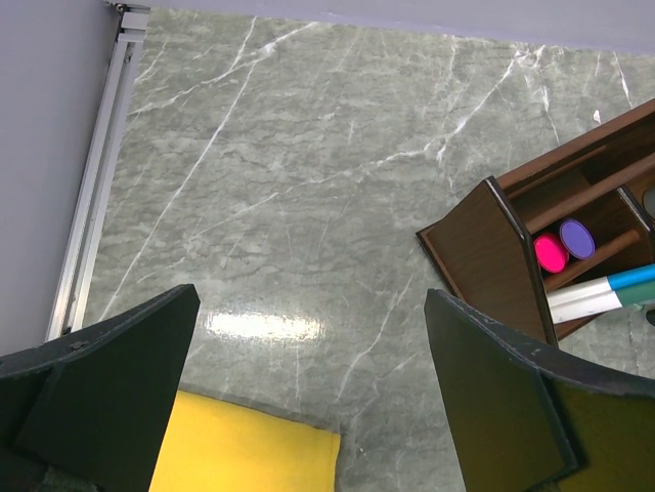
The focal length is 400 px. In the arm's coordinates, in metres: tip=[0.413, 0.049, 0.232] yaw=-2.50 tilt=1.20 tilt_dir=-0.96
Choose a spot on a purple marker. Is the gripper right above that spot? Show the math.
Purple marker: pixel (576, 238)
Going straight down, the gripper lands at: (302, 344)
Offset right in the image ≈ 0.168 m
Offset up in the image ≈ 0.054 m
Image right, in the arm's axes = (cos(yaw), sin(yaw)) = (cos(-2.50), sin(-2.50)) = (-0.801, -0.598)
Image up, in the arm's axes = (-sin(yaw), cos(yaw)) = (0.598, -0.801)
Move = offset right × image right + offset up × image up = 0.168 × (-0.801, -0.598) + 0.054 × (0.598, -0.801) = (-0.102, -0.144) m
New position = tip + move = (0.413, 0.049) + (-0.102, -0.144) = (0.311, -0.095) m
Distance to move = √((-0.102)² + (-0.144)²) = 0.176 m
Lined up (within 0.02 m)? 0.176 ≥ 0.02, so no
